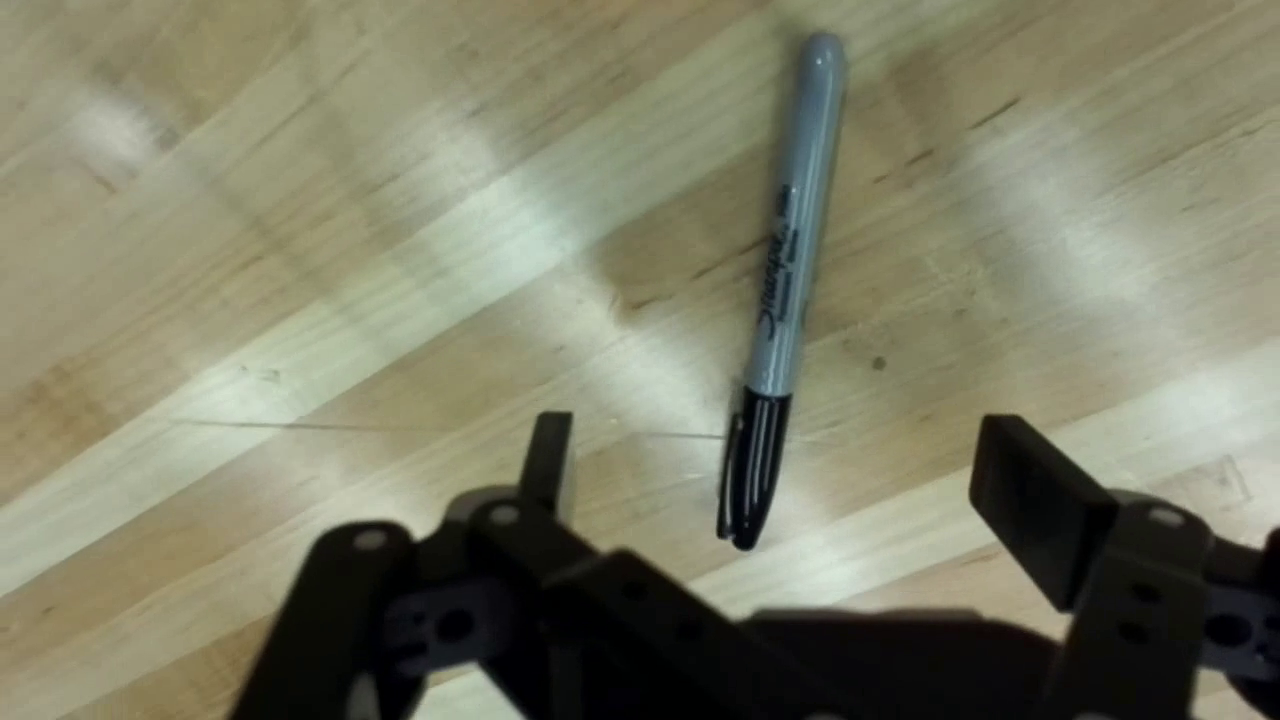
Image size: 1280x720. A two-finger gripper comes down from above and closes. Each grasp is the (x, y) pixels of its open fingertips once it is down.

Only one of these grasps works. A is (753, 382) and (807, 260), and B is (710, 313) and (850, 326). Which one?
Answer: B

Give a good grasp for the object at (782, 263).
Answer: [[711, 314], [849, 332]]

